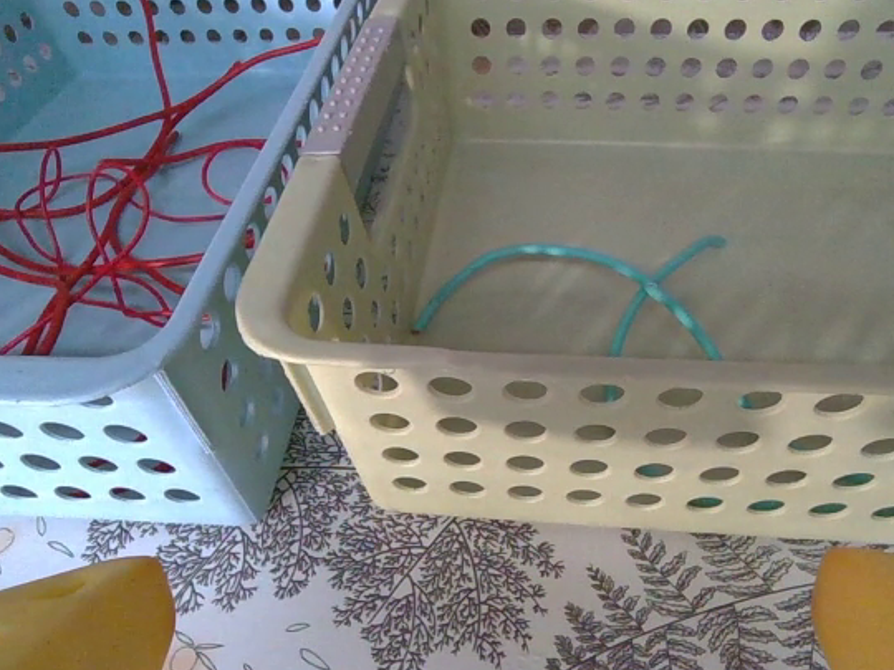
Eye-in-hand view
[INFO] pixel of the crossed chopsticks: no crossed chopsticks in view
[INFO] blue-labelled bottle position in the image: blue-labelled bottle not found
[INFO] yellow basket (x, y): (648, 440)
